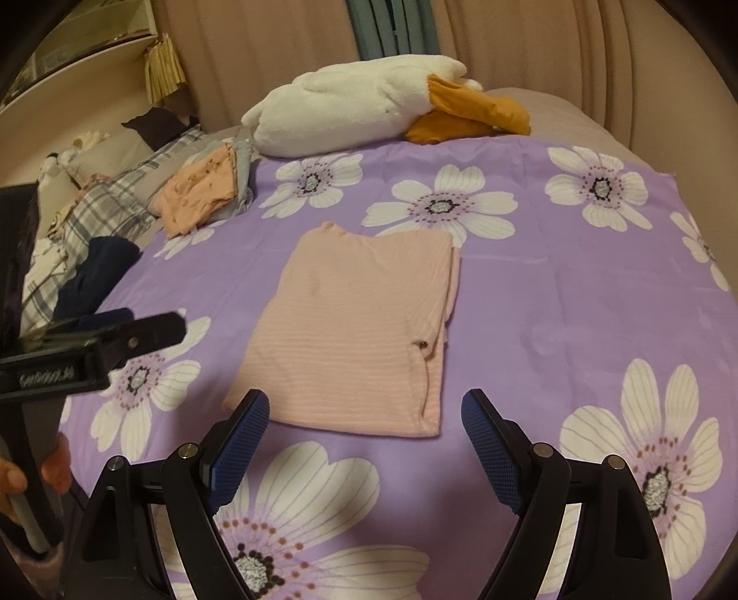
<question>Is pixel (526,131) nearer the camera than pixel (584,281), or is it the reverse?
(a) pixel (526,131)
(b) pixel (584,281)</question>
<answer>(b) pixel (584,281)</answer>
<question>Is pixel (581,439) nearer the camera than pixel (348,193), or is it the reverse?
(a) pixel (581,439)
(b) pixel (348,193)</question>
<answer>(a) pixel (581,439)</answer>
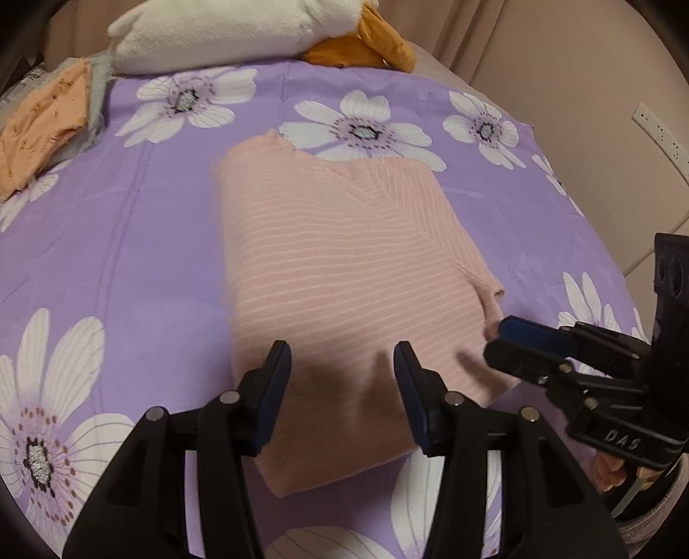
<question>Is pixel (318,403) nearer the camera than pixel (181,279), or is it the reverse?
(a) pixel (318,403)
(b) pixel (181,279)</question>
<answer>(a) pixel (318,403)</answer>
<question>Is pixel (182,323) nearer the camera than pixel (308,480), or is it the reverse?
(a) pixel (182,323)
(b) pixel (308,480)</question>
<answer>(b) pixel (308,480)</answer>
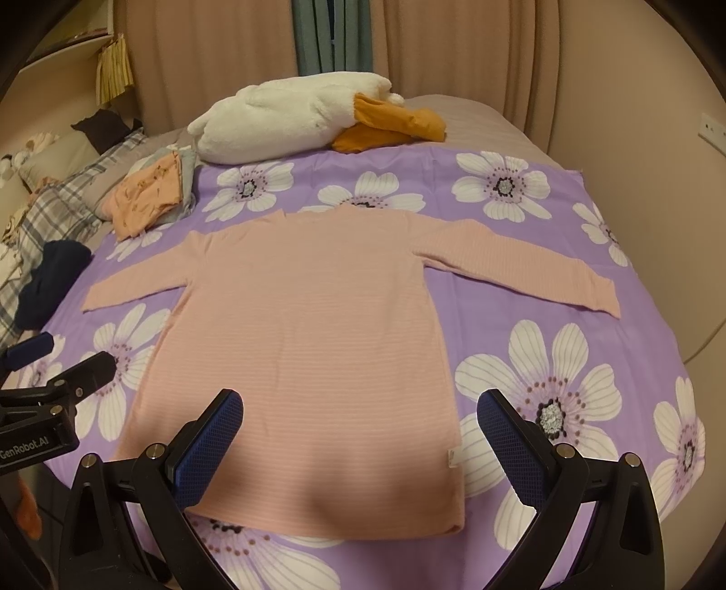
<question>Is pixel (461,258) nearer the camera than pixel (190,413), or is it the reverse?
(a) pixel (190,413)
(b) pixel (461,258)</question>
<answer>(a) pixel (190,413)</answer>
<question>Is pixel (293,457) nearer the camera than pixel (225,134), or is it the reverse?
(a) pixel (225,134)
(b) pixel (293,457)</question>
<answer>(b) pixel (293,457)</answer>
